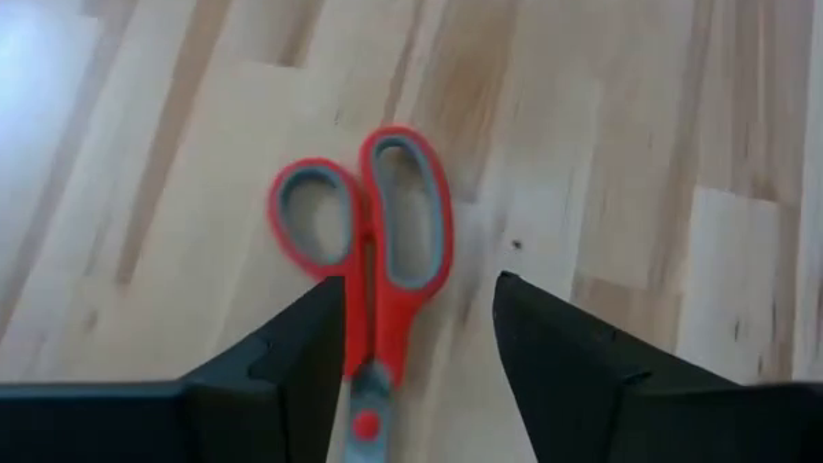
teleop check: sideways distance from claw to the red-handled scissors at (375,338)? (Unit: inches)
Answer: Left 0.6 in.
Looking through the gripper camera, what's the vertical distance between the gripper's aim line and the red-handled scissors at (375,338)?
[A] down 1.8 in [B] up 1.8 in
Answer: A
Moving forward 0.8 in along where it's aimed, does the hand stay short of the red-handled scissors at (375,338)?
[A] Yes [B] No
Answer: A
